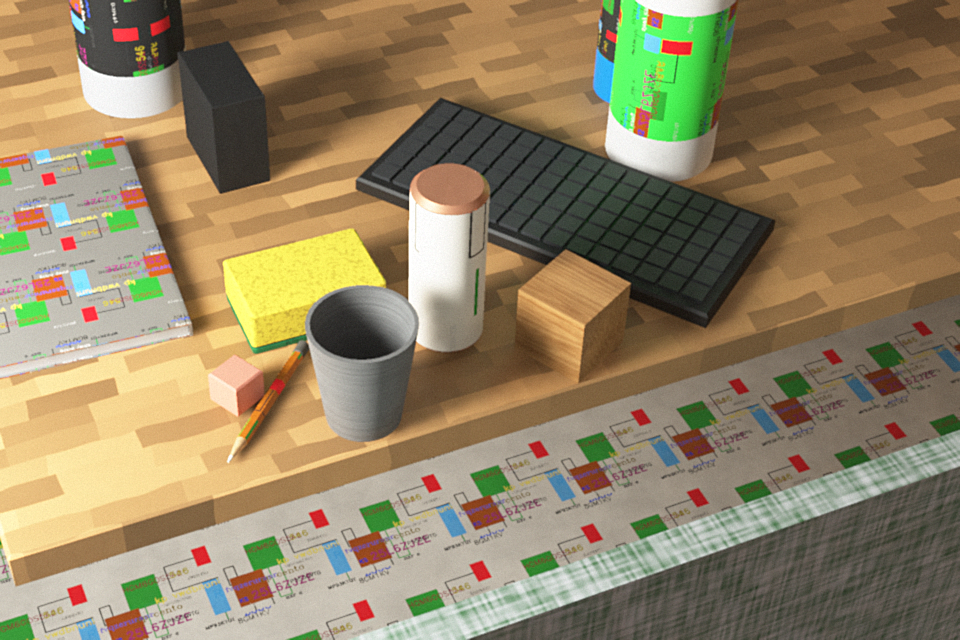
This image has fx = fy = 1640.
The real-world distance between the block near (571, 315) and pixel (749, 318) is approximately sixteen centimetres.
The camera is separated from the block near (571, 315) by one hundred eleven centimetres.
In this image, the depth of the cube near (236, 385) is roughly one hundred nine centimetres.
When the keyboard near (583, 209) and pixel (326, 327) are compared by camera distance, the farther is the keyboard near (583, 209).
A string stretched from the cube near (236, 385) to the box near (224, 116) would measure twenty-four centimetres.
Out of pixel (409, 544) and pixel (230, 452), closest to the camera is pixel (230, 452).
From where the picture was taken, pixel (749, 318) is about one hundred twenty centimetres away.
